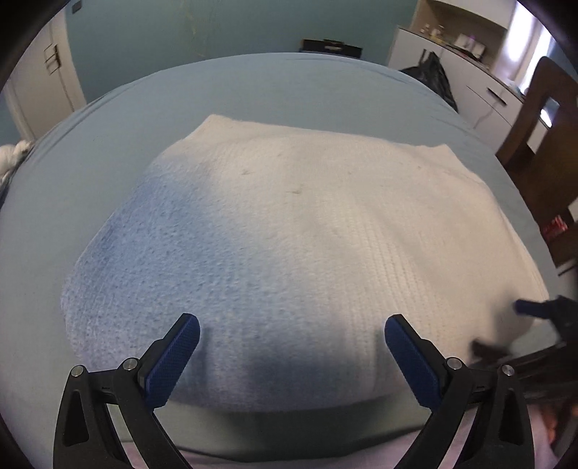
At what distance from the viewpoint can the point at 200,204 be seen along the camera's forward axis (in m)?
0.15

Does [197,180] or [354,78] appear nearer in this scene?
[197,180]

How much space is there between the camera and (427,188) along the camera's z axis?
19.2 centimetres

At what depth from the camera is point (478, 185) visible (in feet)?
0.70

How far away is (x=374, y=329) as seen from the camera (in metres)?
0.12

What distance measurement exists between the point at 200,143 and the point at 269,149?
6.8 cm

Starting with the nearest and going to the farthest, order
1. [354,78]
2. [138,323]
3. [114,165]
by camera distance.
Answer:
[138,323], [114,165], [354,78]

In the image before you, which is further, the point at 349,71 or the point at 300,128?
the point at 349,71

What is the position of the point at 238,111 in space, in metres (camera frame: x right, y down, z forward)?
(-0.063, -0.159, 0.217)

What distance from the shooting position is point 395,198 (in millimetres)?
176

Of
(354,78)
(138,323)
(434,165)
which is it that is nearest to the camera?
(138,323)

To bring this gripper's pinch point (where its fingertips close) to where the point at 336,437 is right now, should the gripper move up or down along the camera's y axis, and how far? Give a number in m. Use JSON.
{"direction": "down", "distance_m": 0.076}

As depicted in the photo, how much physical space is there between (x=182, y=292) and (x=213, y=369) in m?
0.05

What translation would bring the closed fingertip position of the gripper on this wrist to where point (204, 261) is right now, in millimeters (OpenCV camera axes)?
(-55, -27, 1)

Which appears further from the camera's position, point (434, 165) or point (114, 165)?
point (434, 165)

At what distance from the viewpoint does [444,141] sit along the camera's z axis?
0.845ft

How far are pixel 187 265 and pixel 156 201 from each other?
0.07 meters

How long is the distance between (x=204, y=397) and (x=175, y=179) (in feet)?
0.53

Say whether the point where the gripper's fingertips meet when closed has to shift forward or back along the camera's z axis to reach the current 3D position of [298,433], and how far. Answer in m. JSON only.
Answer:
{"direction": "back", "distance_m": 0.037}

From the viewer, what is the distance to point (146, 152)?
0.17 metres

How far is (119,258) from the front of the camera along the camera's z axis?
125mm

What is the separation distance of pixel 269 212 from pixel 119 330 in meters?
0.13

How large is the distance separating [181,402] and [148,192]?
0.16 m

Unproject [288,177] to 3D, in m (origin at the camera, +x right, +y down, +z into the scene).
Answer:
(-0.003, -0.057, 0.173)

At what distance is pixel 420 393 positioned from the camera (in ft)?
0.20

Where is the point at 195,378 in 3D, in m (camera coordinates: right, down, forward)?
(-0.053, 0.071, 0.099)

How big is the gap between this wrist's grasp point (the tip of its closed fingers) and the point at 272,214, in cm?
6.4
